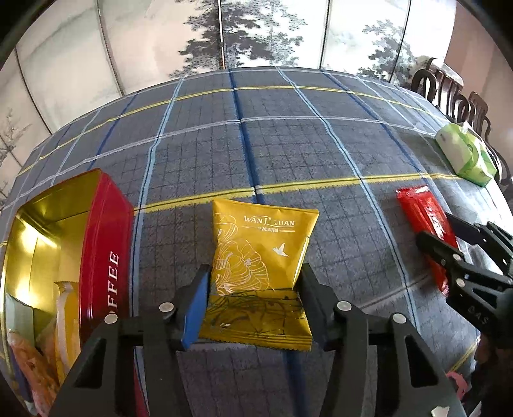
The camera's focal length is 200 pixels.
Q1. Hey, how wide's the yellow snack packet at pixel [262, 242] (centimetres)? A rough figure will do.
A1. 5 centimetres

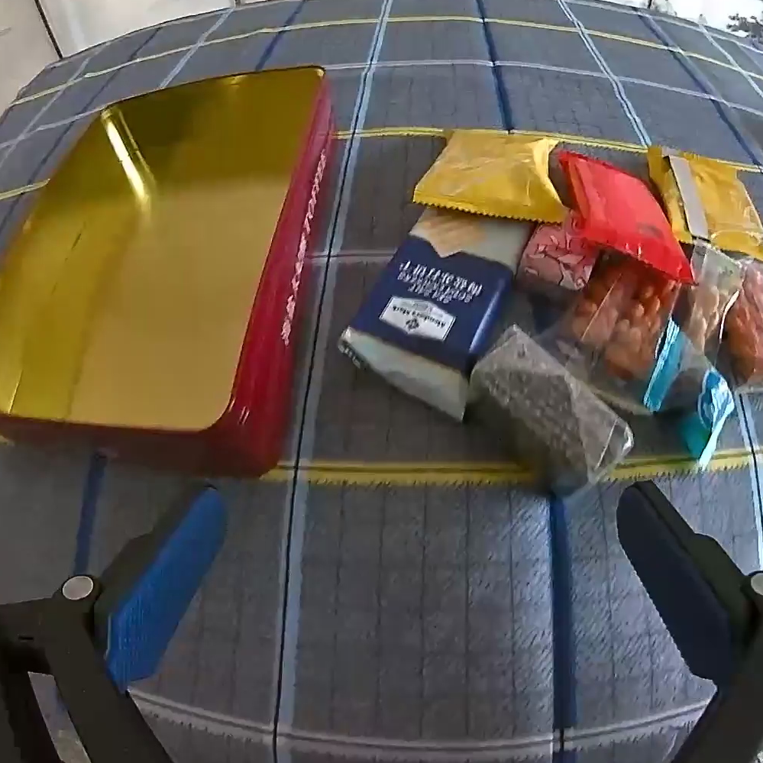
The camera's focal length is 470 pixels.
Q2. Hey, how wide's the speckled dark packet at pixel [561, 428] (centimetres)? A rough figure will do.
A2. 3 centimetres

